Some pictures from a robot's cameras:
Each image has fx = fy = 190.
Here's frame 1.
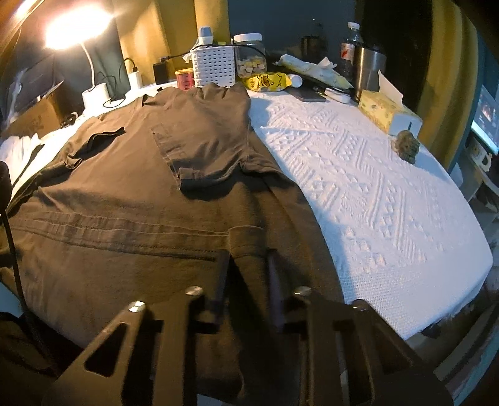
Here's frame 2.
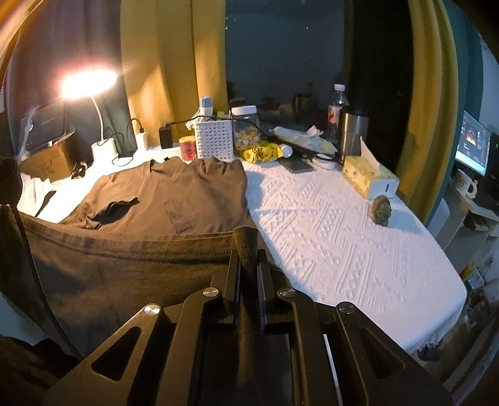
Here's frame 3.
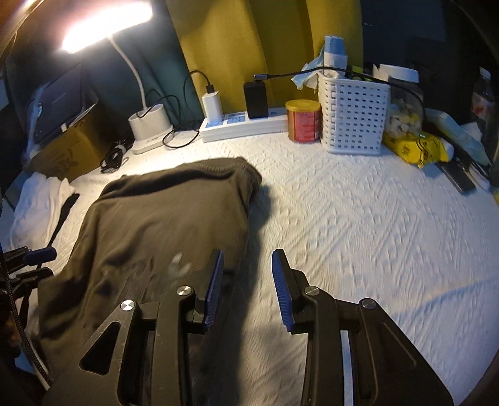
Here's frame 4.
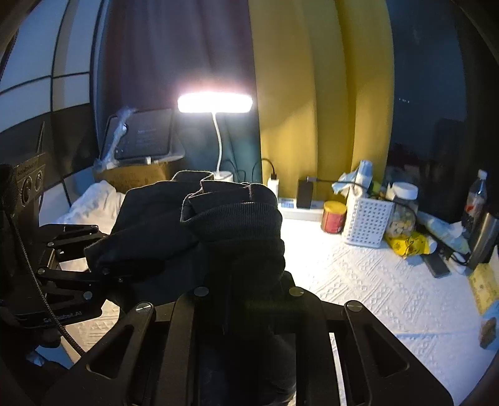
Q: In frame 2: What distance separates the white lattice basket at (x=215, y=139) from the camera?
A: Around 46.2 centimetres.
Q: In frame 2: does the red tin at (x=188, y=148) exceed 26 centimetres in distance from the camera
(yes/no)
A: Yes.
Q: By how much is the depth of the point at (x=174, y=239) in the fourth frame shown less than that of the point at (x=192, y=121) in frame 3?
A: 28.4 centimetres.
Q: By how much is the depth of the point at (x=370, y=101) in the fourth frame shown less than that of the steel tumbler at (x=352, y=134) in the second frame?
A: 12.4 centimetres.
